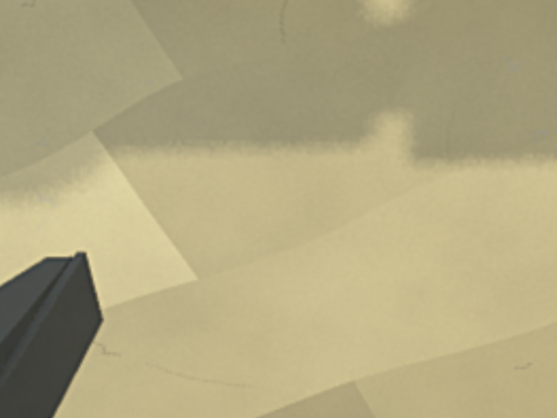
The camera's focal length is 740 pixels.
Question: What's the depth of the point at (x=64, y=77) in this frame?
Answer: approx. 163 mm

Question: What's the as-the-crow-flies distance from the point at (x=64, y=77) to the point at (x=420, y=136)?
Answer: approx. 76 mm

Question: Can you tell if the point at (x=369, y=298) is closer to the camera than the point at (x=185, y=1)? (Y/N)
Answer: N

Question: Is distance camera to the point at (x=420, y=136) smaller than 200 mm? (Y/N)
Answer: Y

